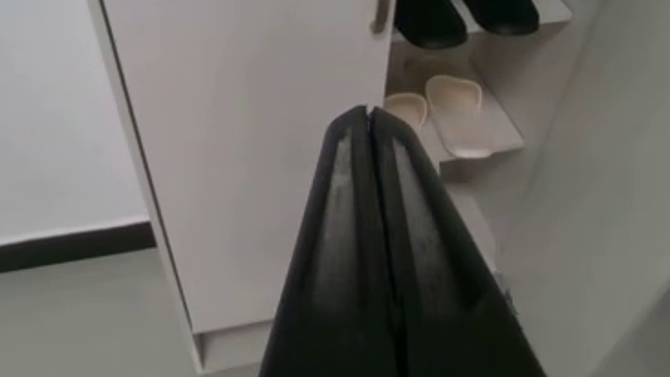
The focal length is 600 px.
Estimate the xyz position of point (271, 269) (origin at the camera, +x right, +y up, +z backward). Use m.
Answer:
(-0.082, -0.105, -0.784)

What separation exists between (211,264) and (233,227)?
0.232ft

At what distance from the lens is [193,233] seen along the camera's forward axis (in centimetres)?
68.1

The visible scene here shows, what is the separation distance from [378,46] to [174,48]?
184 mm

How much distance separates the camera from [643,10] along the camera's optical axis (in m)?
0.591

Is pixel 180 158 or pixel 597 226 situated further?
pixel 597 226

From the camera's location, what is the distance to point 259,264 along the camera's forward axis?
76.6cm

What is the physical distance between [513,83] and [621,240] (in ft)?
0.824

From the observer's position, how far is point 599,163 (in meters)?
0.730

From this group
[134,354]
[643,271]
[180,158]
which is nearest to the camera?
[180,158]

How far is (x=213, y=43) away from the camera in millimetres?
500

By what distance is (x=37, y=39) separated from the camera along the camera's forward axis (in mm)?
755

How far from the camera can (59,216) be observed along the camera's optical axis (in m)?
1.004

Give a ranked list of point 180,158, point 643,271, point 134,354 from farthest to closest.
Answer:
point 134,354
point 643,271
point 180,158

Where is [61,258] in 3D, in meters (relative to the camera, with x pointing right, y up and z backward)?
(-0.490, -0.125, -1.069)

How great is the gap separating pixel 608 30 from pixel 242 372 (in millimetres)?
731

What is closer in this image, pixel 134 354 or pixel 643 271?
pixel 643 271

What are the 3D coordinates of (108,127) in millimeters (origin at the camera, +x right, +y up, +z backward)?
(-339, 92, -887)

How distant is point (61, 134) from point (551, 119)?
0.694 metres

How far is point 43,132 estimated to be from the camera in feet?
2.843

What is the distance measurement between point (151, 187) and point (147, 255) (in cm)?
53.8

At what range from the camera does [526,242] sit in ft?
3.008
